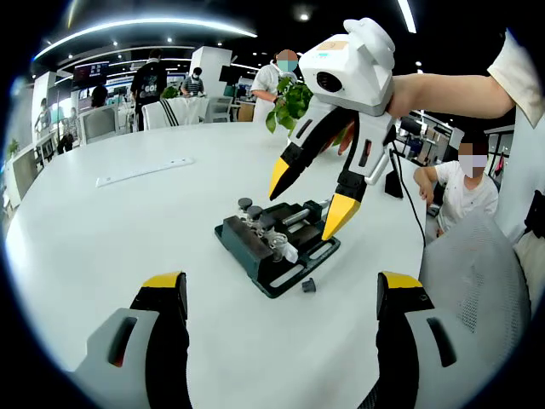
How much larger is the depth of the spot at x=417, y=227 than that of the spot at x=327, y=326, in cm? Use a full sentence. Subtracting the depth of the spot at x=327, y=326 from that of the spot at x=417, y=227 gives 21.7 centimeters.
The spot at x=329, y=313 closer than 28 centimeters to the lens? yes
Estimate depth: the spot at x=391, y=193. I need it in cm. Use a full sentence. From the lens, the spot at x=391, y=193 is about 51.6 centimeters away.
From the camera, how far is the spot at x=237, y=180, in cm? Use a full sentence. Seen from the camera, the spot at x=237, y=180 lies at a depth of 42.0 centimeters.
